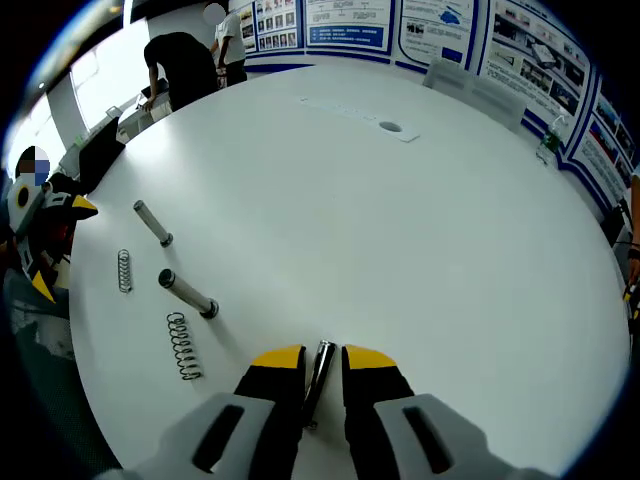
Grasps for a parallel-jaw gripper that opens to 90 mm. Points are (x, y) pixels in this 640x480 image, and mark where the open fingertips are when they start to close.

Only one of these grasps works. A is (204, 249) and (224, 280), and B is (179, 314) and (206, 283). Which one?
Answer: B

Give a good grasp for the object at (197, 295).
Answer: [[185, 277], [200, 316]]

